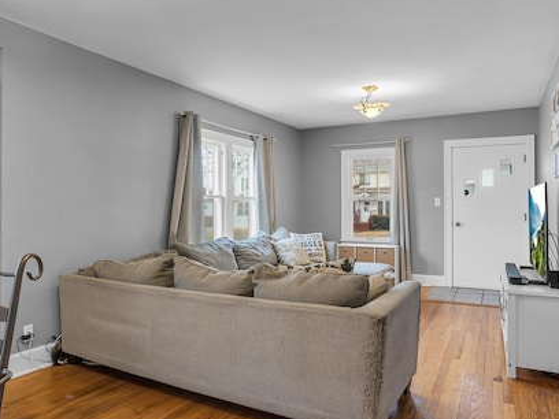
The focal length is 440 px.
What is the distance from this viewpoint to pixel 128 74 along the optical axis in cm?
389

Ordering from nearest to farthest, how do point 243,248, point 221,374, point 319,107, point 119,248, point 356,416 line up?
point 356,416 → point 221,374 → point 119,248 → point 243,248 → point 319,107

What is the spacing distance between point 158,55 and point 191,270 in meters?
1.94

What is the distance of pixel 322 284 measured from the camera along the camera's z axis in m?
2.33

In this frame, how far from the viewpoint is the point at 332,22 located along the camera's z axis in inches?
121

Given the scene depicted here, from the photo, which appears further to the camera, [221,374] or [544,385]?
[544,385]

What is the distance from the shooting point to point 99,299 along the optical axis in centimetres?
299

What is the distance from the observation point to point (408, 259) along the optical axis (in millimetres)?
6307

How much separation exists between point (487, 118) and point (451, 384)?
4.24m

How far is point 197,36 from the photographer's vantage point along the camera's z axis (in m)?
3.25

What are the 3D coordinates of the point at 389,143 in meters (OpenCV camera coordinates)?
(1.62, -0.99, 6.64)

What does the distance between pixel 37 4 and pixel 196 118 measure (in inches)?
78.0

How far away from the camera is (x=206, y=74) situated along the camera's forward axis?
419 cm

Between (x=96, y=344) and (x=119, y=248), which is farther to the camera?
(x=119, y=248)

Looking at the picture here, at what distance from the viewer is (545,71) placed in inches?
169

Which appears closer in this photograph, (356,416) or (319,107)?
(356,416)

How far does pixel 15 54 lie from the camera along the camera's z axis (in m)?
2.97

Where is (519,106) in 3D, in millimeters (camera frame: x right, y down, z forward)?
(3054, -1320, 5769)

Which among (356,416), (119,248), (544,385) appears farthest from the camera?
(119,248)

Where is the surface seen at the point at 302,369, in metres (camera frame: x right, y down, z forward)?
(0.11, 0.80, 2.25)

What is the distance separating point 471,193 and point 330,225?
82.5 inches

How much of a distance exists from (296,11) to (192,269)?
70.4 inches

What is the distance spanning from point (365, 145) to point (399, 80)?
237 cm
